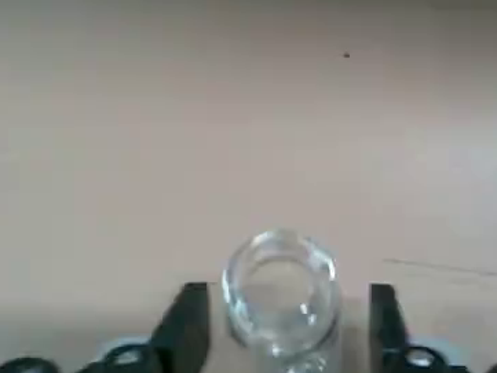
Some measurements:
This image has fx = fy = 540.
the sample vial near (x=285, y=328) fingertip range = 0.030 m
